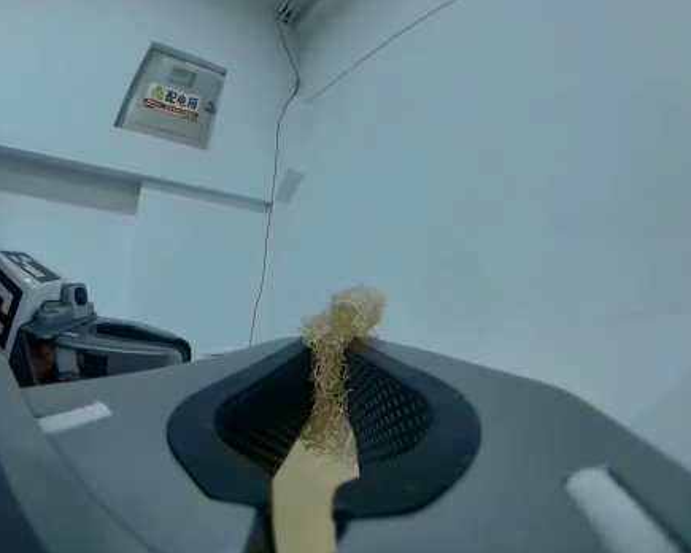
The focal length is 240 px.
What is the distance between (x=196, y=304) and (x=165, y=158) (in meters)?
0.718

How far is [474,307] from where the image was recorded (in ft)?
2.119

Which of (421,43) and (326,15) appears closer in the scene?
(421,43)

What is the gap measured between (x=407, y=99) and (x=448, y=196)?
436mm

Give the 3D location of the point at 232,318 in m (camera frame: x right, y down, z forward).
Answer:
(-0.576, 0.236, 1.187)

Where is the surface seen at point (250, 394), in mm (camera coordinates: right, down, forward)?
(-30, 39, 73)

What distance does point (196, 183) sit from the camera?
95.4 cm

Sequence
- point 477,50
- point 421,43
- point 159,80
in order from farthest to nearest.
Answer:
point 159,80
point 421,43
point 477,50

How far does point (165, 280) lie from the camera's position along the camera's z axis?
0.946 meters

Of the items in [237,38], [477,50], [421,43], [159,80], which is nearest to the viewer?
[477,50]

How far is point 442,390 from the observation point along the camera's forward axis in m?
0.072

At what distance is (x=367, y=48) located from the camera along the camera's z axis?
84.9cm

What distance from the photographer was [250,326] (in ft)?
4.122

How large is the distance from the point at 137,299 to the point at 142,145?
0.707 metres

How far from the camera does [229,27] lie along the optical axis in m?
0.906

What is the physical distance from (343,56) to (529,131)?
1084mm

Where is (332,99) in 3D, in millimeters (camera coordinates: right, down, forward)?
(-54, -931, 1043)

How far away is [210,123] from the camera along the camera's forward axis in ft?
3.199

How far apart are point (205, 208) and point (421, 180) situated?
1.005 metres

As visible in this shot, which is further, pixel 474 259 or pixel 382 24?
pixel 382 24

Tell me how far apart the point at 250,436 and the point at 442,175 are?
791 millimetres

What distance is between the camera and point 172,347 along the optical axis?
0.585ft

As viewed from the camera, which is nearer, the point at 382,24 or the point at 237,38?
the point at 382,24
